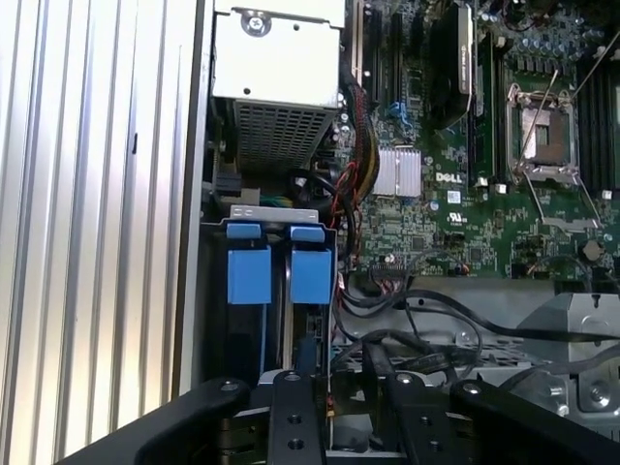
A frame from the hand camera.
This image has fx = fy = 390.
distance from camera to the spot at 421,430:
8.5 centimetres
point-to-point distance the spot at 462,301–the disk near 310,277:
23.0 centimetres
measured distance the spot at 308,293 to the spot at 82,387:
23.6 centimetres
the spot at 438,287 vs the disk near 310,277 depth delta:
16.9 centimetres
